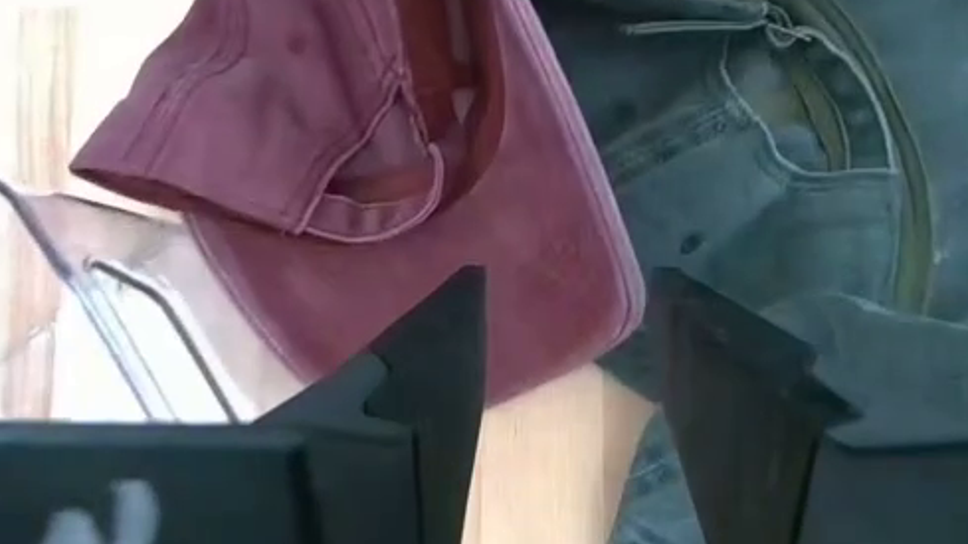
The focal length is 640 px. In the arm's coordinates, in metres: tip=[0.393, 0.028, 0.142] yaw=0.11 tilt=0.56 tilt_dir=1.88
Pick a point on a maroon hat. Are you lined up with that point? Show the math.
Maroon hat: pixel (345, 121)
Where the gripper would land: (576, 318)
Offset right in the image: about -0.088 m
Offset up in the image: about 0.075 m
Image right, in the arm's axes = (cos(yaw), sin(yaw)) = (cos(0.11), sin(0.11)) = (0.994, 0.110)
Image up, in the arm's axes = (-sin(yaw), cos(yaw)) = (-0.110, 0.994)
Move = offset right * image right + offset up * image up = -0.088 * (0.994, 0.110) + 0.075 * (-0.110, 0.994) = (-0.096, 0.065) m
Target = tip + move = (0.393, 0.028) + (-0.096, 0.065) = (0.297, 0.093) m
Length of the move = sqrt((-0.096)^2 + 0.065^2) = 0.116 m
Lined up (within 0.02 m)? 0.116 >= 0.02, so no
